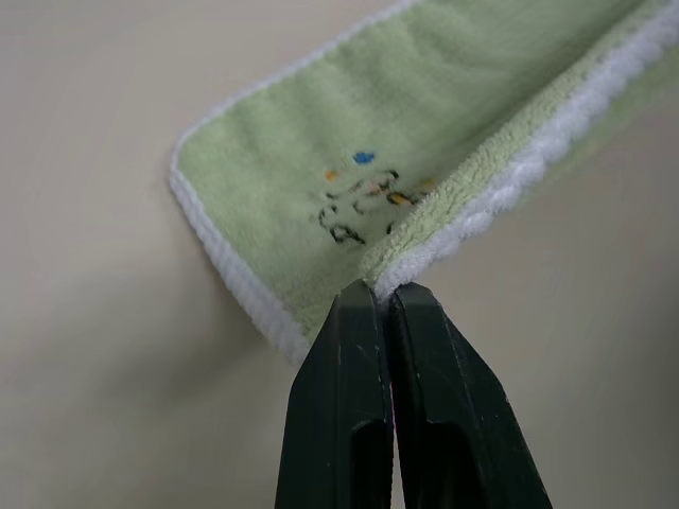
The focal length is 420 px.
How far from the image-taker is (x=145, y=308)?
0.181 m

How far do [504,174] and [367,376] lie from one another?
0.058 metres

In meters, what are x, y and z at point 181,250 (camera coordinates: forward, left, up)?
(0.192, 0.073, 0.003)

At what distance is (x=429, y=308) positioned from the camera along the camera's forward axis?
77 millimetres

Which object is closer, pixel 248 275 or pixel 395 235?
pixel 395 235

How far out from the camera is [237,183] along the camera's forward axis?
20.3 centimetres

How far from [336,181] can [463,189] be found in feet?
0.347

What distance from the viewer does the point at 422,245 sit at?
9.1cm

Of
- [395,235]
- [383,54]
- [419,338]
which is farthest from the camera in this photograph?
[383,54]

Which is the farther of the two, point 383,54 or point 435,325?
point 383,54

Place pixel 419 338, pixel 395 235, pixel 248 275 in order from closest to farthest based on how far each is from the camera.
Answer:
1. pixel 419 338
2. pixel 395 235
3. pixel 248 275

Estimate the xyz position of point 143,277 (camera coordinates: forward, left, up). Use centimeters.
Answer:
(18.8, 8.9, -1.0)

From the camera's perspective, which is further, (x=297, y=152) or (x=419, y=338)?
(x=297, y=152)

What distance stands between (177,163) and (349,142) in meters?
0.089

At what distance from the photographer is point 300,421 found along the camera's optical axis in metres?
0.060

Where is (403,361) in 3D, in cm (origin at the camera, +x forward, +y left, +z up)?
(7.0, -1.1, -1.8)

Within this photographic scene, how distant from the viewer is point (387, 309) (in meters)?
0.084

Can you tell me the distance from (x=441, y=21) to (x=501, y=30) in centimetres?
3.3

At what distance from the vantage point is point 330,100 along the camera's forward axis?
22.2 centimetres

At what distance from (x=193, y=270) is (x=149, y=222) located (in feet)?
0.129

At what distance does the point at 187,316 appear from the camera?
0.176 m

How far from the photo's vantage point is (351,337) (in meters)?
0.070

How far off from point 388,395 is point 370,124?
0.170 meters
